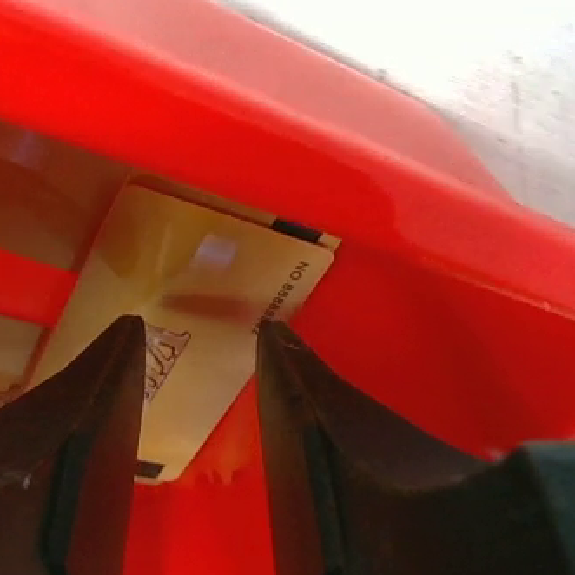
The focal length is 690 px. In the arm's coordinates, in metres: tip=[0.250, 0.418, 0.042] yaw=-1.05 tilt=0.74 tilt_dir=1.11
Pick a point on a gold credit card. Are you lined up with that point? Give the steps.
Gold credit card: at (204, 271)
Going straight down, the gripper lands at: (226, 314)
Offset right in the image ≈ -0.003 m
Offset up in the image ≈ 0.011 m
Image right, in the arm's axes = (cos(yaw), sin(yaw)) = (cos(-1.05), sin(-1.05)) = (0.498, -0.867)
Image up, in the arm's axes = (-sin(yaw), cos(yaw)) = (0.867, 0.498)
Move = offset right × image right + offset up × image up = -0.003 × (0.498, -0.867) + 0.011 × (0.867, 0.498) = (0.008, 0.008) m
Target = tip + move = (0.250, 0.418) + (0.008, 0.008) = (0.258, 0.426) m
Distance to move = √(0.008² + 0.008²) = 0.011 m
Lined up (within 0.02 m)? 0.011 < 0.02, so yes
